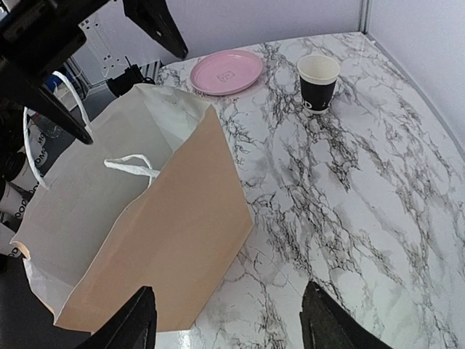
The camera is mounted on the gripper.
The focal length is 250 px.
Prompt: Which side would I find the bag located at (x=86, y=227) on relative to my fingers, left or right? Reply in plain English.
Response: I'm going with left.

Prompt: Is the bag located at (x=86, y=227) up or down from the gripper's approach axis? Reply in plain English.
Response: You'd move down.

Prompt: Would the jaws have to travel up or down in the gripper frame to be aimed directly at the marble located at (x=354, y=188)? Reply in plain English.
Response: Move the gripper down.

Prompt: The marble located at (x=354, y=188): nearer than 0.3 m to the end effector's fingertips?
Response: Nope.

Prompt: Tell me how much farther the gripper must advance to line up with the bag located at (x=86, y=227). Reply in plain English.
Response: 0.134 m more.

